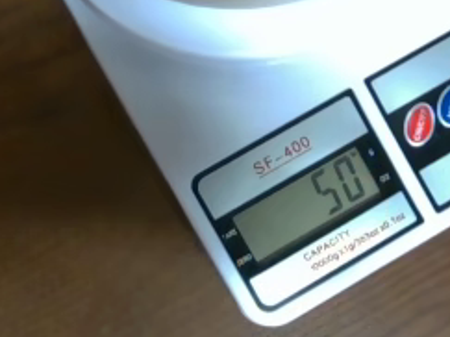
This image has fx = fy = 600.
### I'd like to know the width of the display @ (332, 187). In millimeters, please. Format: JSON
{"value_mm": 19}

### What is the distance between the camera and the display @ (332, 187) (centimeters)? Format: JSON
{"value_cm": 21.5}

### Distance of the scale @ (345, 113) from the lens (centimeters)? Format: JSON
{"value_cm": 21.5}

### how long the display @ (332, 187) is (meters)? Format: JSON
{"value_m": 0.050}

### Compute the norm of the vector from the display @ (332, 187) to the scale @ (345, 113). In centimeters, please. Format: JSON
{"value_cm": 2.7}

